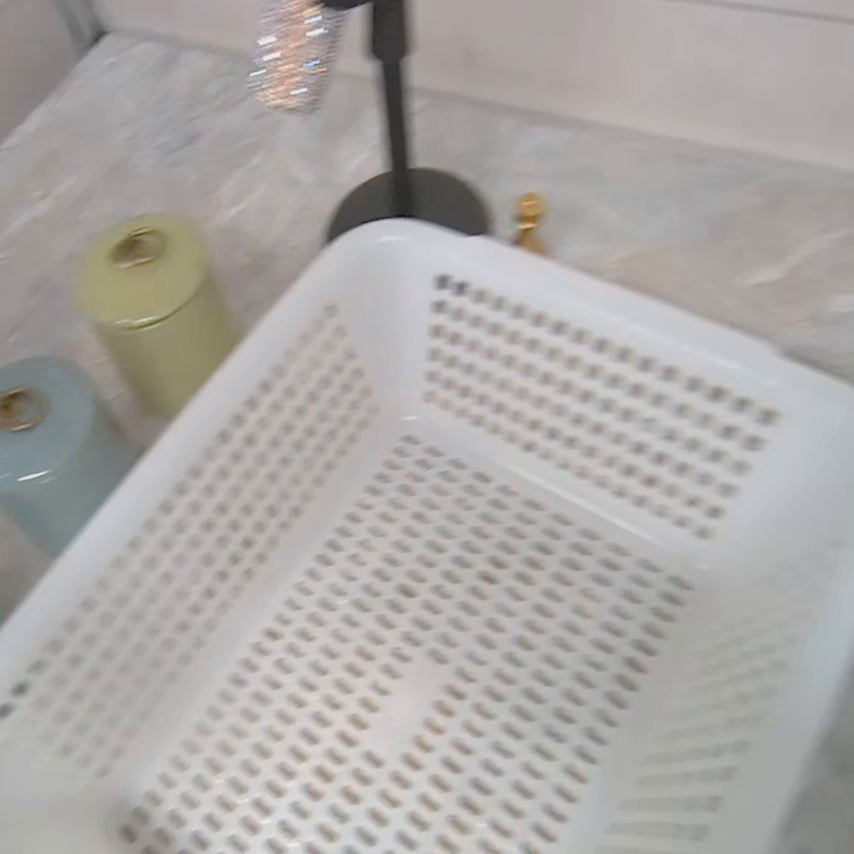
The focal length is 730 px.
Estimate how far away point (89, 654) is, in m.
0.322
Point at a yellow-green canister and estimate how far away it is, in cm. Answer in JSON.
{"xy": [147, 287], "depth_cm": 40.4}
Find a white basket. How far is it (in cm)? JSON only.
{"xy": [343, 775], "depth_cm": 35.3}
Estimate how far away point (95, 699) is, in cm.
33.2
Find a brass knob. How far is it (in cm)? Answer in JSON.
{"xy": [530, 201], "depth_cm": 44.2}
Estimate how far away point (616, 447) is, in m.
0.361
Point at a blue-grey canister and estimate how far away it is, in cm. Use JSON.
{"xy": [39, 450], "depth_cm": 36.2}
